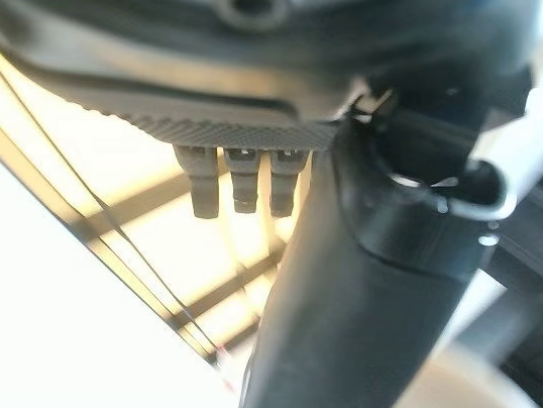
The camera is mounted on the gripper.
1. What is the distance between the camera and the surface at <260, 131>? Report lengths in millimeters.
74mm
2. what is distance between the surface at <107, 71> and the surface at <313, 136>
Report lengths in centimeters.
4.0cm
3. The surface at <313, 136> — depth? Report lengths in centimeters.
7.0cm
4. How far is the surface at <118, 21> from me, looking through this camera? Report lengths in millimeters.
46mm
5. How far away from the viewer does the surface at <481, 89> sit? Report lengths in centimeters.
5.1cm
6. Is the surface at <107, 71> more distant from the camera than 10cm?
no
